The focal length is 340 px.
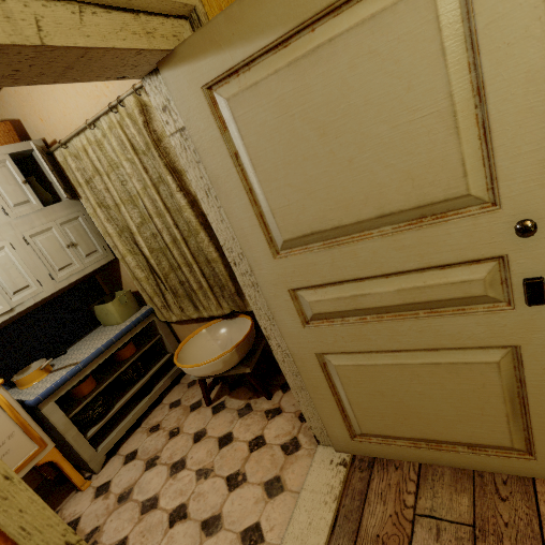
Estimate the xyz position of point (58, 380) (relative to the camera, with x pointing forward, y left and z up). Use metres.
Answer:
(2.56, 1.60, -0.82)

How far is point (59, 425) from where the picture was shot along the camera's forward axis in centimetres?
253

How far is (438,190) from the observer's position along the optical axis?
1.09 metres

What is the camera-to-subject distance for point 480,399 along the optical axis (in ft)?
4.50

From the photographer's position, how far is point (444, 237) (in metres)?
1.15

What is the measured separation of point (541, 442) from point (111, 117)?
3.05 m

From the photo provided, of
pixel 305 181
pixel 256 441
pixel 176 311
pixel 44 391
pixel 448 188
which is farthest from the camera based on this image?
pixel 176 311

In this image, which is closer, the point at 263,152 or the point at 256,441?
the point at 263,152

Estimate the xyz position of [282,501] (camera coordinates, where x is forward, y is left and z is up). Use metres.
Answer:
(1.84, -0.06, -1.28)

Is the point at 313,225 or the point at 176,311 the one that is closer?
the point at 313,225

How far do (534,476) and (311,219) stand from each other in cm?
150

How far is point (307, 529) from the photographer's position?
1.62m

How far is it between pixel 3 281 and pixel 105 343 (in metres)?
0.84

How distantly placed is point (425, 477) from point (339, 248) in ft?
4.19

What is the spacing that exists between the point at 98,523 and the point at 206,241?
2.05 m

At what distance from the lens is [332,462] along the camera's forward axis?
1902 millimetres

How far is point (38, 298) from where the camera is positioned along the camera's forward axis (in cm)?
272

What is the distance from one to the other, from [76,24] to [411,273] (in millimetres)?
1265

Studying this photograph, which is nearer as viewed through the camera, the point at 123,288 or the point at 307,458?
the point at 307,458

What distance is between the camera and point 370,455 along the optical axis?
184 centimetres

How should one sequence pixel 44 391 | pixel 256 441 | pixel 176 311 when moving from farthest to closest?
pixel 176 311 → pixel 44 391 → pixel 256 441

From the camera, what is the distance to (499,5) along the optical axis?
2.80 ft

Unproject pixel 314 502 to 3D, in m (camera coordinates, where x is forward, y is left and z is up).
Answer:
(1.73, -0.22, -1.22)
